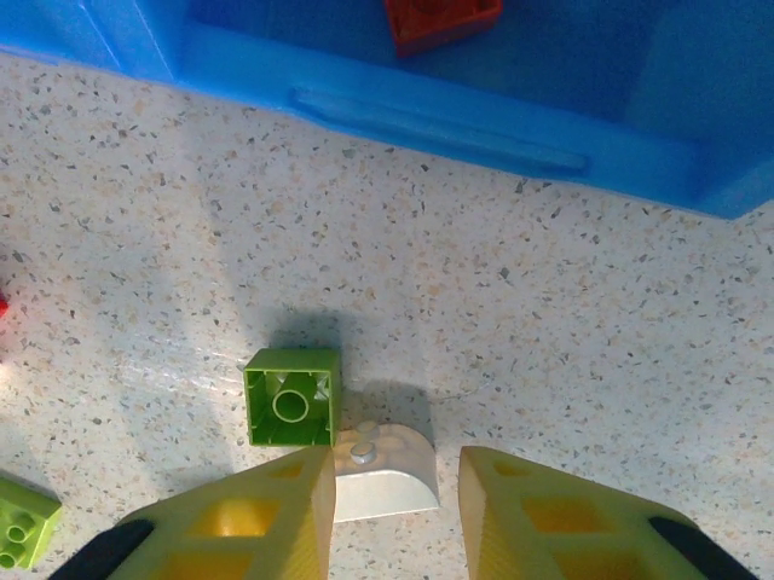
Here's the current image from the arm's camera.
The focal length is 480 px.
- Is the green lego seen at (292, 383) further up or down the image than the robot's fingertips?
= up
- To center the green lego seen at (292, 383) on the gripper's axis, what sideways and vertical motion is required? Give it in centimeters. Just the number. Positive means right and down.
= [-3.7, 3.3]
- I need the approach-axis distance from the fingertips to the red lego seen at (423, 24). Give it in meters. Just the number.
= 0.089
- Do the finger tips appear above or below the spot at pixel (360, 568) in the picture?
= above
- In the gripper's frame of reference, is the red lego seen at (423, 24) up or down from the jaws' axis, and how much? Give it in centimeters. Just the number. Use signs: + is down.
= -8.2
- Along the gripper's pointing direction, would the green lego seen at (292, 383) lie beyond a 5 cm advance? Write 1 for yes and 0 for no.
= 1
